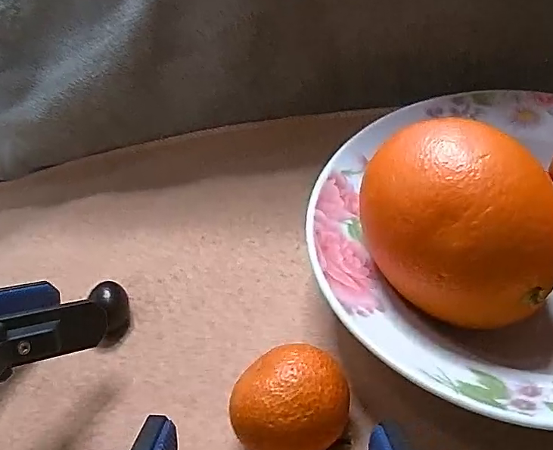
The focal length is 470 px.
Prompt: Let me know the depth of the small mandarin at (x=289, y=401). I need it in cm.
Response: about 12.0 centimeters

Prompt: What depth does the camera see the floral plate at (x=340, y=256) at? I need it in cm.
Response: about 16.3 centimeters

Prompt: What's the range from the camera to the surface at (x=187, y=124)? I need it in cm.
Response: about 27.8 centimeters

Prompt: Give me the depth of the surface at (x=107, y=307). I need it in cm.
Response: about 19.4 centimeters

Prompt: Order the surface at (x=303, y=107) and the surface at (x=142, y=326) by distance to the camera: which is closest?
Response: the surface at (x=142, y=326)

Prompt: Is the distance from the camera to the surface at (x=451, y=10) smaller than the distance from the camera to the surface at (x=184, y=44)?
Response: yes

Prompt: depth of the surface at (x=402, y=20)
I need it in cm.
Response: about 21.7 centimeters

